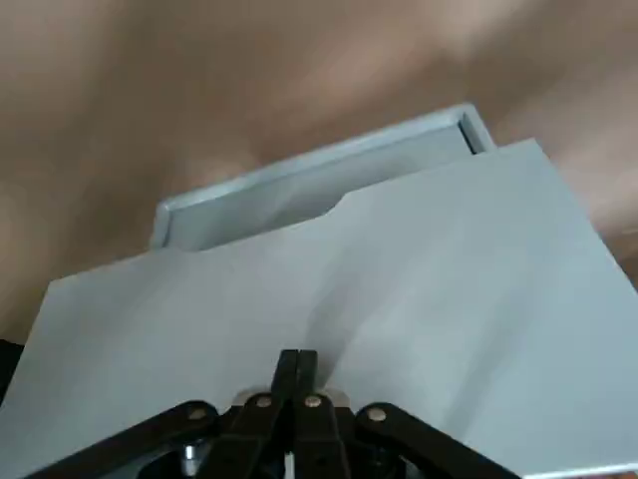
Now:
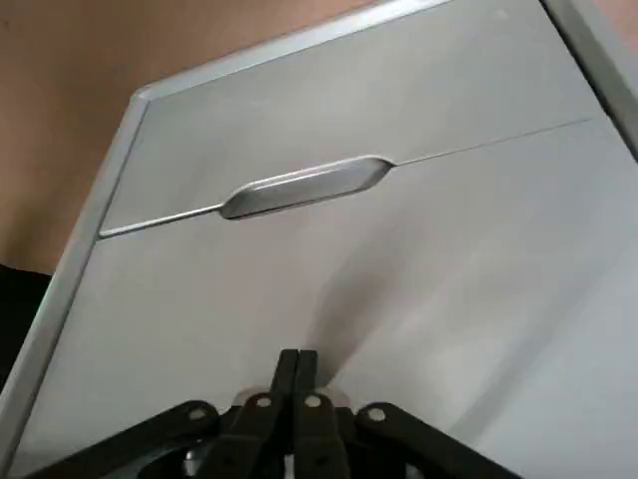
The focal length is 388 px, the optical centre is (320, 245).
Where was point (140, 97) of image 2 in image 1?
[165, 207]
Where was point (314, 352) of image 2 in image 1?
on the gripper
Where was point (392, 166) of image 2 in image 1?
hidden
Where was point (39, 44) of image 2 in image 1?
[85, 175]
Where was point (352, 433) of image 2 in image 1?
on the gripper
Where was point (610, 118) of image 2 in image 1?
hidden
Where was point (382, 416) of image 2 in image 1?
on the gripper
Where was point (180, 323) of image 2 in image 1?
hidden
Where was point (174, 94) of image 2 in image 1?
[194, 205]
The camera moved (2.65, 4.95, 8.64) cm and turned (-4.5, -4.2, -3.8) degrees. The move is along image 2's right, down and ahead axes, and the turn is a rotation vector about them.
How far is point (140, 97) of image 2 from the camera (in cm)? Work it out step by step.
Same point in image 1: (165, 207)
Lens distortion: small
With the camera's turn undone = (165, 207) rotated by (4.5, 4.2, 3.8) degrees = (199, 168)
Parallax in y = 168 − 97 = 71 px
Pixels from centre = 168 − 245 = -77 px
Depth = (focal length × move down − pixels from centre × move ahead) / parallax = (388 × 4.95 − (-77) × 8.64) / 71 = (1920.6 − (-665.28)) / 71 = 2585.88 / 71 = 36.4 cm
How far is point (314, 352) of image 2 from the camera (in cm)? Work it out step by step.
Same point in image 1: it moves with the camera, so can't triangulate
Depth by eye ≈ 14.6 cm
